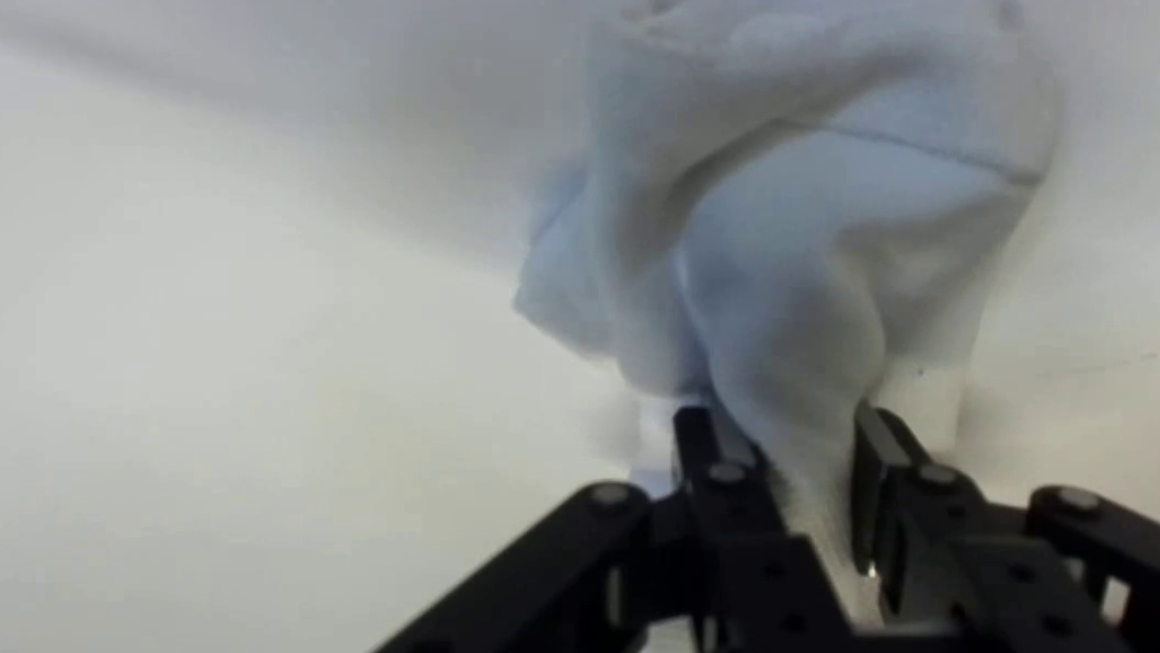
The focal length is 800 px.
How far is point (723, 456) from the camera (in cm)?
13.9
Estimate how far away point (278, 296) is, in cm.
17.0
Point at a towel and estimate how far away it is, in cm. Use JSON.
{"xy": [785, 206], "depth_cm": 15.3}
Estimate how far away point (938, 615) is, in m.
0.11
